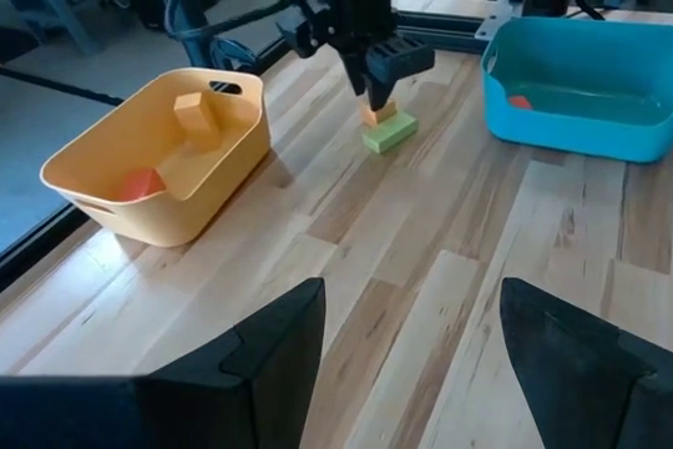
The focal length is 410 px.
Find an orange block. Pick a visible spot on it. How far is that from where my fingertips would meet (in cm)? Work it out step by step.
Where the fingertips would meet: pixel (417, 298), depth ≈ 11.0 cm
Orange block: pixel (143, 182), depth ≈ 41.6 cm
Forward = object depth - fingertip depth = 41.6 - 11.0 = 30.6 cm
Right of the fingertips ≈ -25.5 cm
Down from the fingertips ≈ -6.6 cm
Total distance = √(forward² + right² + down²) = √(30.6² + (-25.5)² + (-6.6)²) = 40.4 cm
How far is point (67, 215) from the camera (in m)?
0.419
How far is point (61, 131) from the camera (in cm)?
224.5
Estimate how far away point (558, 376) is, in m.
0.078
